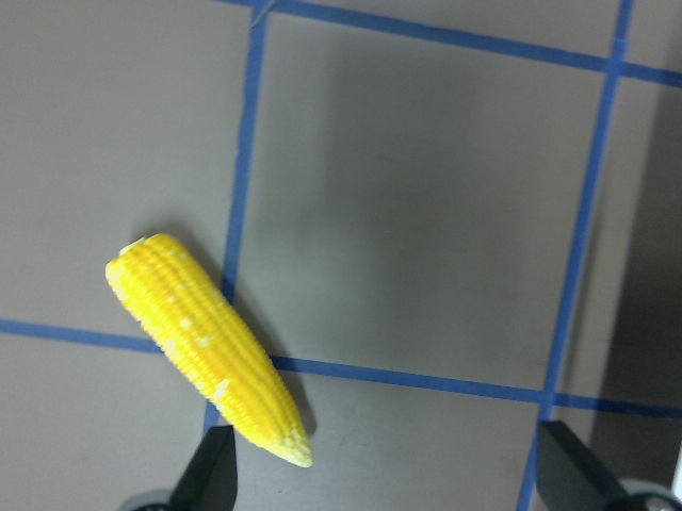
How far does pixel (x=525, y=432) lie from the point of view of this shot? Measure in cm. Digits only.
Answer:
33.4
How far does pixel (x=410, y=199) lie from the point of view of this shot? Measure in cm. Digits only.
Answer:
29.9
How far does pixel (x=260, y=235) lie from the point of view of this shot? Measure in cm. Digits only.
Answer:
29.6
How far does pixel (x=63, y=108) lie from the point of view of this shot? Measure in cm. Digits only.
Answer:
28.6
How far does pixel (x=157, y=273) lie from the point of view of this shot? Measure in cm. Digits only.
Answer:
28.8
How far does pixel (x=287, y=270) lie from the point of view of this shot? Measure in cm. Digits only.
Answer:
30.2
